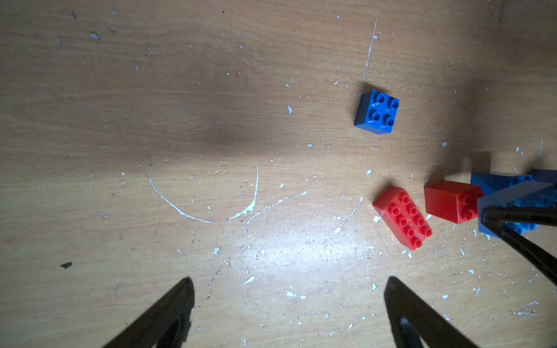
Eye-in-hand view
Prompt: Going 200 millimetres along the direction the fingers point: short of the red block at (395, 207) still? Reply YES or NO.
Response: NO

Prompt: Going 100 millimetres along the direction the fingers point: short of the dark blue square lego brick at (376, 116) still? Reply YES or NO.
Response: YES

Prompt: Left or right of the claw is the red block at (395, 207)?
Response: right

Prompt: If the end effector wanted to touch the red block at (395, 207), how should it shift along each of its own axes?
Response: right 0.121 metres / down 0.035 metres / forward 0.108 metres

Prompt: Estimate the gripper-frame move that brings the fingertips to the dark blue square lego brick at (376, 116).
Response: right 0.094 metres / up 0.048 metres / forward 0.135 metres

